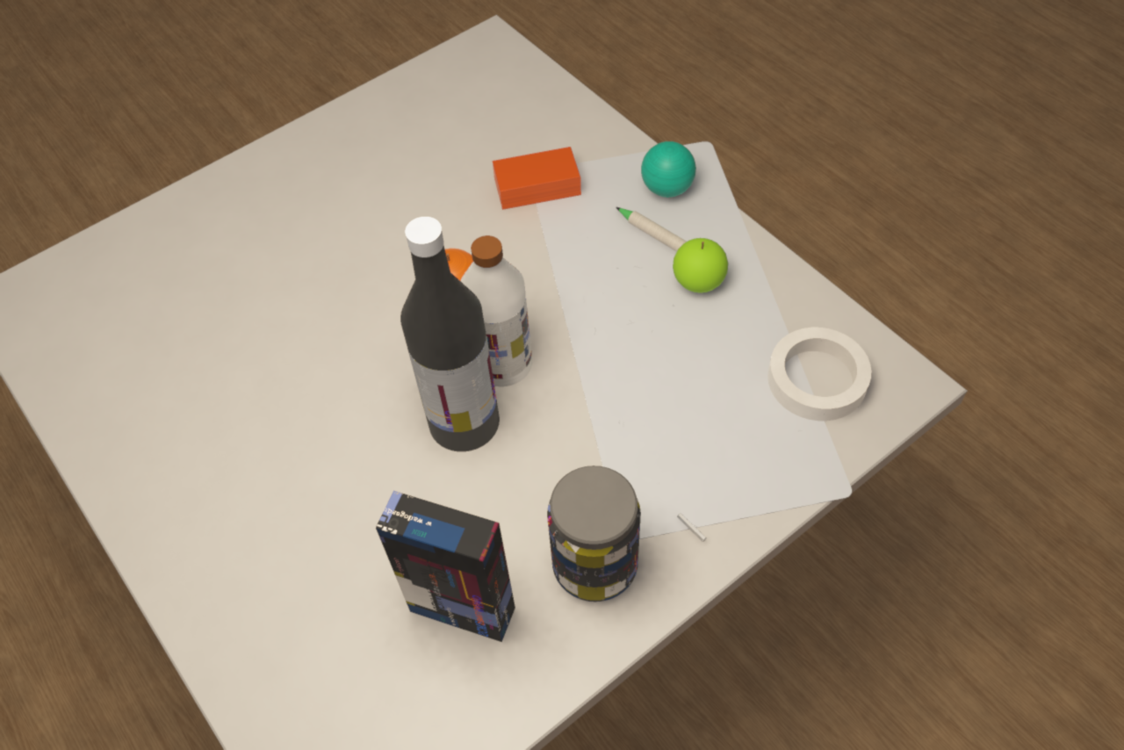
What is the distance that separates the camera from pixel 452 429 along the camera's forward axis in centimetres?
106.1

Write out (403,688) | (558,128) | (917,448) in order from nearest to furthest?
1. (403,688)
2. (558,128)
3. (917,448)

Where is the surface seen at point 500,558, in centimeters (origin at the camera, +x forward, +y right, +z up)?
(88.4, -5.2, -15.4)

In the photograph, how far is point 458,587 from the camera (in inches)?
35.39

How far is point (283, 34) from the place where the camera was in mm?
2451

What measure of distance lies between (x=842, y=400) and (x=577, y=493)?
0.333m

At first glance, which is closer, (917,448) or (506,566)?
(506,566)

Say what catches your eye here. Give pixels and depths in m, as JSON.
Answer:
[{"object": "box", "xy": [448, 565], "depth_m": 0.863}]

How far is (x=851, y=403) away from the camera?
1087 millimetres

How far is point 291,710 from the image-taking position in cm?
95.1

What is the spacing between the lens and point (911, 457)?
69.27 inches

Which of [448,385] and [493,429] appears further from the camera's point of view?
[493,429]

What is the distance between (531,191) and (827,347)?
401 millimetres

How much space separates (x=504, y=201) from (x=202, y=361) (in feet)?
1.312

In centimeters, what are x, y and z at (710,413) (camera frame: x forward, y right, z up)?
(111.3, 15.8, -4.1)

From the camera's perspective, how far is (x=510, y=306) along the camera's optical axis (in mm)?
1036

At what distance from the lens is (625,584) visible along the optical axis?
98.7 cm

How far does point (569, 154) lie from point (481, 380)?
0.403 m
